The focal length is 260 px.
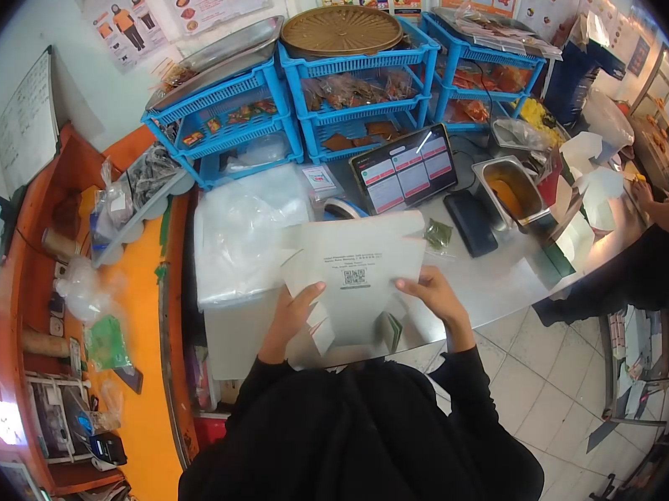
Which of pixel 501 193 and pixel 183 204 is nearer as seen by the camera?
pixel 501 193

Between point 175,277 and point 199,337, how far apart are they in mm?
440

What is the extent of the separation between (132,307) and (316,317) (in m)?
0.584

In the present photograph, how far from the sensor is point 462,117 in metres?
0.630

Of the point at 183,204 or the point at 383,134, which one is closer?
the point at 383,134

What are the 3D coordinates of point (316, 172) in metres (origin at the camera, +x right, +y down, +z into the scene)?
(-0.045, -0.192, 0.613)

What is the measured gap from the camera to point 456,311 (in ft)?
1.061

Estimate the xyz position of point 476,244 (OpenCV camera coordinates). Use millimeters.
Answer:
(329, -13, 531)

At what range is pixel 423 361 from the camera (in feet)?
3.894

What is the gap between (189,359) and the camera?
88.8 cm

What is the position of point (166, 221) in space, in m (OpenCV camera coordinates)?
(-0.505, -0.088, 0.655)

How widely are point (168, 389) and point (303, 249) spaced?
572 millimetres

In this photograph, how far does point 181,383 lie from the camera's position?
54.7 cm

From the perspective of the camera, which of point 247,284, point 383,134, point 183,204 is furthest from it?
point 183,204

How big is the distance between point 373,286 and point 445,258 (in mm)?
273

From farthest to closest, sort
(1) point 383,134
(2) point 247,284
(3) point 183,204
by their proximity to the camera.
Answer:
(3) point 183,204
(1) point 383,134
(2) point 247,284

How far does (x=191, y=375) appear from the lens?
86.0cm

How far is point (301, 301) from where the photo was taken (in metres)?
0.313

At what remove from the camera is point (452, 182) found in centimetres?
57.5

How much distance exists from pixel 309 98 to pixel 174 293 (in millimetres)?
626

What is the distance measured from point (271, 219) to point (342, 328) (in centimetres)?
26.9

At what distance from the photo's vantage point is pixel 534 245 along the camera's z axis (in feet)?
1.667
